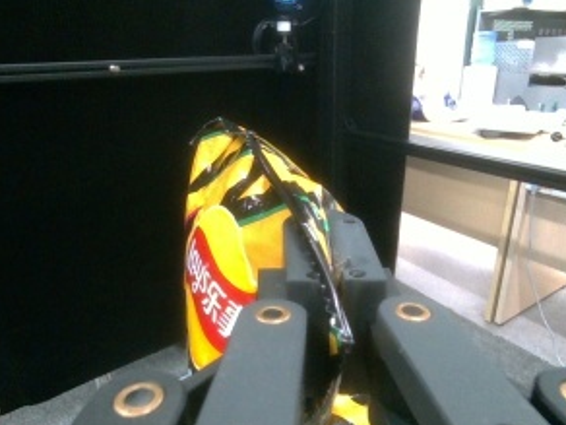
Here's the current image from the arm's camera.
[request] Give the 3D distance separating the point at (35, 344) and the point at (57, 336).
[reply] 0.06 meters
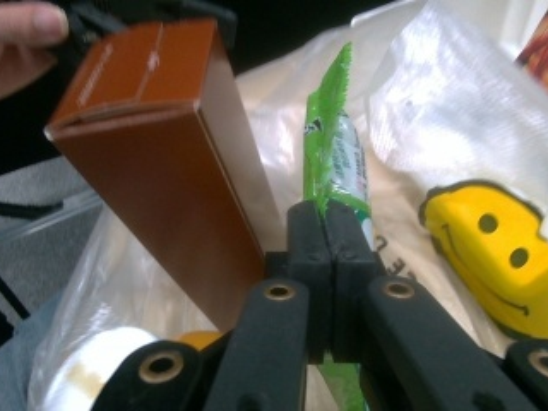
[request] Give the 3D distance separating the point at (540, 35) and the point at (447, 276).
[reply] 0.20 meters
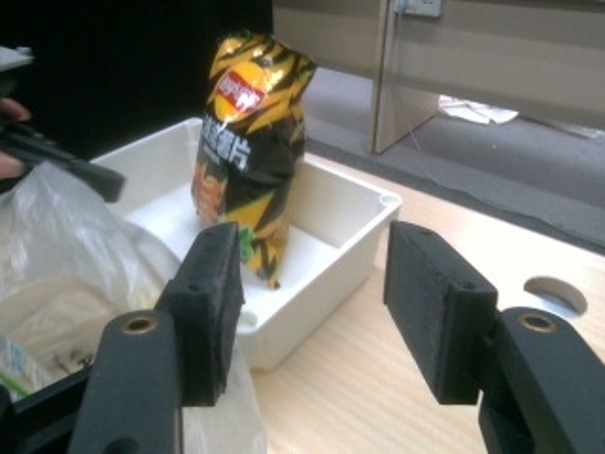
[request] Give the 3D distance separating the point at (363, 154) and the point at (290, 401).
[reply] 1.66 meters
